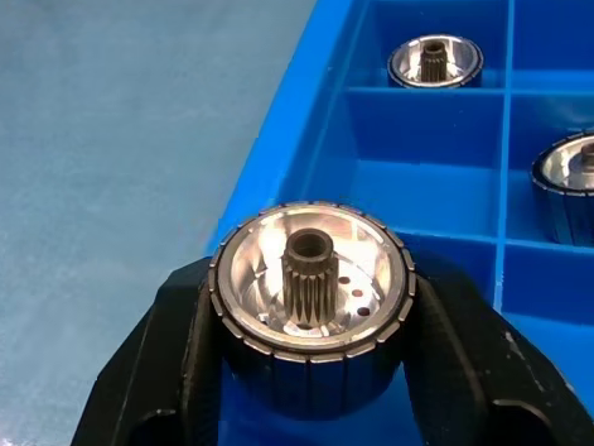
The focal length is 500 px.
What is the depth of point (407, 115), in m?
0.193
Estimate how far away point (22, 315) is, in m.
0.222
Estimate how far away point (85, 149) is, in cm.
28.9
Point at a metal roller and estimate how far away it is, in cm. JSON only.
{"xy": [313, 281], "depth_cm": 8.2}
